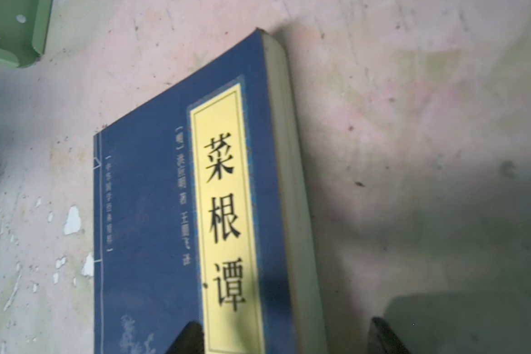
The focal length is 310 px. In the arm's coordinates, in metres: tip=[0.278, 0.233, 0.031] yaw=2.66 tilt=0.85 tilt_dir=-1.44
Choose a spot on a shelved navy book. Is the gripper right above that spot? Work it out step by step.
Shelved navy book: pixel (204, 249)
Where the gripper would land: (276, 336)
Gap right in the image ≈ -0.031 m
Gap up in the image ≈ 0.023 m
Image right, in the arm's axes = (cos(yaw), sin(yaw)) = (cos(2.66), sin(2.66)) = (-0.886, 0.463)
Image up, in the arm's axes = (-sin(yaw), cos(yaw)) = (-0.463, -0.886)
Move = gap right × image right + gap up × image up = -0.031 × (-0.886, 0.463) + 0.023 × (-0.463, -0.886) = (0.017, -0.035) m
New position = tip + move = (0.278, 0.233) + (0.017, -0.035) = (0.295, 0.198) m
Distance to move = √(0.017² + (-0.035)²) = 0.039 m
Lined up (within 0.02 m)? 0.039 ≥ 0.02, so no
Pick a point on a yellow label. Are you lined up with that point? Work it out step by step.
Yellow label: pixel (222, 188)
Where the gripper would land: (276, 336)
Gap right in the image ≈ -0.021 m
Gap up in the image ≈ 0.043 m
Image right, in the arm's axes = (cos(yaw), sin(yaw)) = (cos(2.66), sin(2.66)) = (-0.886, 0.463)
Image up, in the arm's axes = (-sin(yaw), cos(yaw)) = (-0.463, -0.886)
Move = gap right × image right + gap up × image up = -0.021 × (-0.886, 0.463) + 0.043 × (-0.463, -0.886) = (-0.001, -0.048) m
New position = tip + move = (0.278, 0.233) + (-0.001, -0.048) = (0.277, 0.185) m
Distance to move = √((-0.001)² + (-0.048)²) = 0.048 m
Lined up (within 0.02 m)? 0.048 ≥ 0.02, so no
